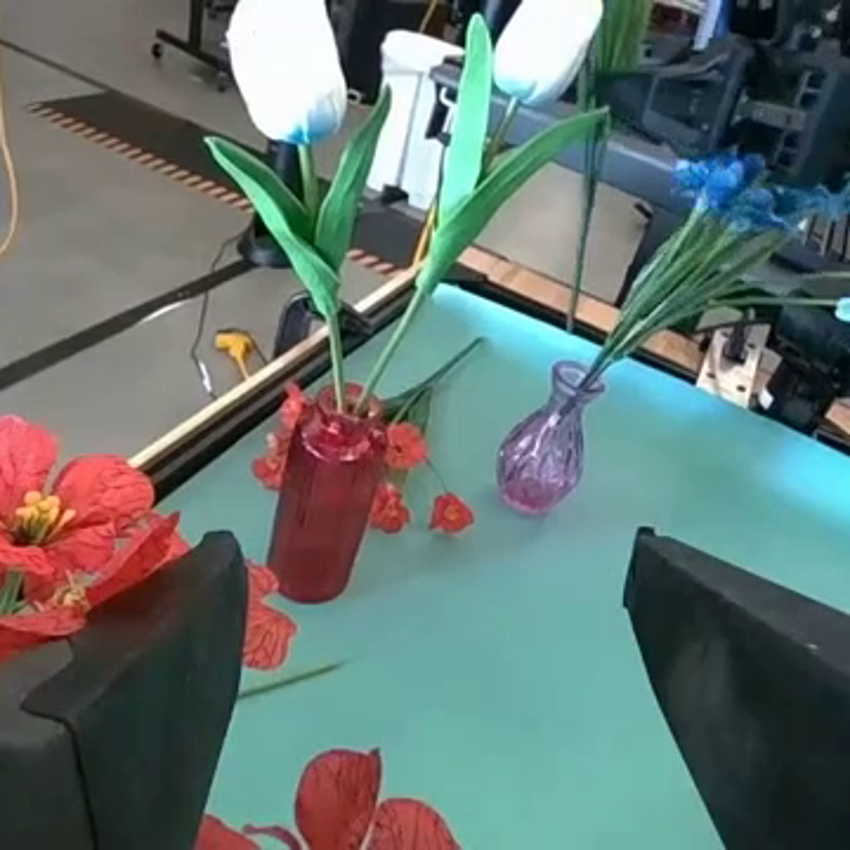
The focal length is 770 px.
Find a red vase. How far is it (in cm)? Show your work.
Pixel: (334, 456)
Opposite edges: (282, 487), (369, 509)
Apparent size = √((369 − 282)² + (509 − 487)²) = 90 px
Actual size ≈ 4.9 cm
Distance from the camera = focal length × actual size ÷ apparent size = 770 × 4.9 ÷ 90 = 41.9 cm
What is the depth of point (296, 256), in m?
0.296
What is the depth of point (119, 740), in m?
0.065
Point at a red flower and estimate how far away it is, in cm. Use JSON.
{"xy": [449, 508], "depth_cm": 51.0}
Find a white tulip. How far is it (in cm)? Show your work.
Pixel: (282, 43)
Opposite edges: (236, 81), (335, 58)
Apparent size = √((335 − 236)² + (81 − 58)²) = 102 px
Actual size ≈ 3.1 cm
Distance from the camera = focal length × actual size ÷ apparent size = 770 × 3.1 ÷ 102 = 23.4 cm
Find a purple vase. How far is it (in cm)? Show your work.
Pixel: (539, 471)
Opposite edges: (525, 421), (581, 460)
Apparent size = √((581 − 525)² + (460 − 421)²) = 68 px
Actual size ≈ 4.7 cm
Distance from the camera = focal length × actual size ÷ apparent size = 770 × 4.7 ÷ 68 = 53.2 cm
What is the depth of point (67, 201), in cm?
262.6
